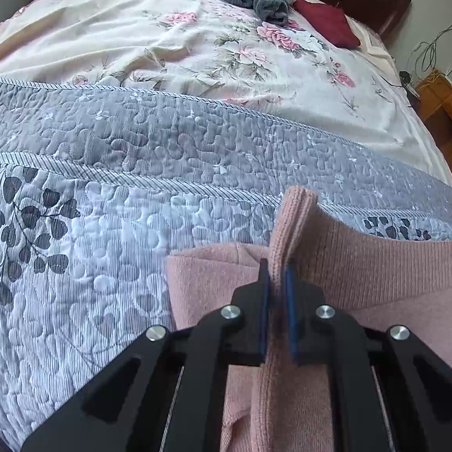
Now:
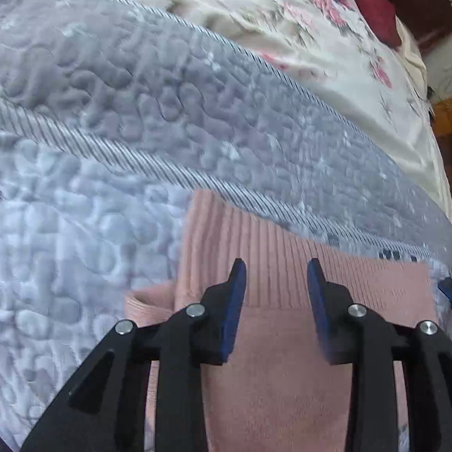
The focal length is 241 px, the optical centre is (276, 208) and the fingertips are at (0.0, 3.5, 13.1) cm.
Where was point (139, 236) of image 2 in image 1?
[171, 224]
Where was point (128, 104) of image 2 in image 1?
[149, 153]
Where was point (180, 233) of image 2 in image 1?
[198, 220]
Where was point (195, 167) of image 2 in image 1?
[198, 182]
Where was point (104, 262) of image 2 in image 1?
[151, 241]
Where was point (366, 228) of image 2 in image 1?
[345, 203]
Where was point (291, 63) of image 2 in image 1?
[250, 98]
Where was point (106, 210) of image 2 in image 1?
[149, 213]
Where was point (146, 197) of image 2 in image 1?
[172, 203]
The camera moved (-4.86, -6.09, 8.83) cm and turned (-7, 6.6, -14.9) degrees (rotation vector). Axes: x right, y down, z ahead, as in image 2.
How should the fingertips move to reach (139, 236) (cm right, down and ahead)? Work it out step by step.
Same point in image 1: (171, 224)
Lens distortion: significant, but it mostly cancels in the depth
Corrected for the turn = (171, 224) rotated by (7, -6.6, 14.9) degrees = (139, 162)
Parallax in y = 162 − 236 = -74 px
Pixels from centre = 162 − 208 = -46 px
Depth = (focal length × move down − pixels from centre × move ahead) ÷ parallax = (241 × (-6.09) − (-46) × 8.83) ÷ (-74) = (-1467.69 − (-406.18)) ÷ (-74) = -1061.51 ÷ (-74) = 14.3 cm
Right of the camera ≈ -9.3 cm
Down from the camera ≈ 1.9 cm
Offset = (right, down, depth) − fingertips = (-9.3, 1.9, 14.3) − (0.0, 3.5, 13.1) = (-9.3, -1.6, 1.2) cm
Between the fingers? no
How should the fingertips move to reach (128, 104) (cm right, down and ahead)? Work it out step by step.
Same point in image 1: (149, 153)
Lens distortion: too large to triangulate
Depth ≈ 13.5 cm
Right of the camera ≈ -10.4 cm
Down from the camera ≈ -7.3 cm
Offset = (right, down, depth) − fingertips = (-10.4, -7.3, 13.5) − (0.0, 3.5, 13.1) = (-10.4, -10.8, 0.4) cm
Between the fingers? no
